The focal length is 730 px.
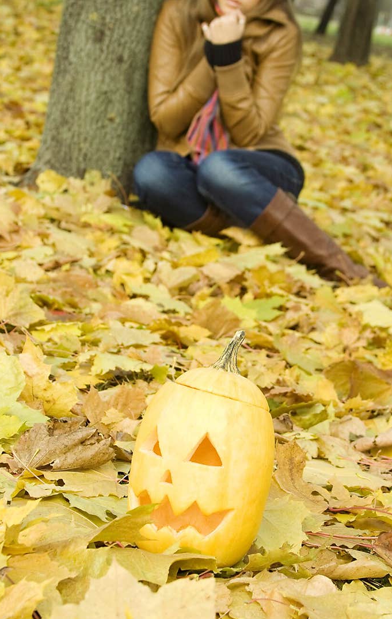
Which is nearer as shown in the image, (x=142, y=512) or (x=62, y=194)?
(x=142, y=512)

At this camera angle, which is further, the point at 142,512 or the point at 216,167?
the point at 216,167

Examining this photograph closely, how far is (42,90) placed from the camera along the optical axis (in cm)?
588

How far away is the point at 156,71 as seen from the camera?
350cm

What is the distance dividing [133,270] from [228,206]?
81 centimetres

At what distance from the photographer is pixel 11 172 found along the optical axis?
3.70 m

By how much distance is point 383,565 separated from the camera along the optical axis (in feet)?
4.41

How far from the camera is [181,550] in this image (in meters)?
1.25

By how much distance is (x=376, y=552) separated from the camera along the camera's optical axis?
4.58 ft

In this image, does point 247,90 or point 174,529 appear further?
point 247,90

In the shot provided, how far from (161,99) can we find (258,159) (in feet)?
1.79

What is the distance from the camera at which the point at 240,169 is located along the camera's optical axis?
10.8 feet

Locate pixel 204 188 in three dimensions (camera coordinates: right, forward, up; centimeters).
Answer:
(4, 340, 56)

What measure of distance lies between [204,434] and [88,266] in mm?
1635

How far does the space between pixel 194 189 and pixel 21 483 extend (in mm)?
2387

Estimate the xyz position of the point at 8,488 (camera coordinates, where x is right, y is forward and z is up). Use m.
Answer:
(-0.34, 1.34, -0.33)

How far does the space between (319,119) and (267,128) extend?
3.97 meters

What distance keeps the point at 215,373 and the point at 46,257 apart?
154cm

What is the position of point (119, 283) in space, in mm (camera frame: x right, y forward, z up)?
(-278, 2656, 93)

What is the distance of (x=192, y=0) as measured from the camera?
3.47m

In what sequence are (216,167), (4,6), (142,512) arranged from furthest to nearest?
(4,6) → (216,167) → (142,512)

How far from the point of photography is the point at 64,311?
7.51ft

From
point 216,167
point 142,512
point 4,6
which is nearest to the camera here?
point 142,512
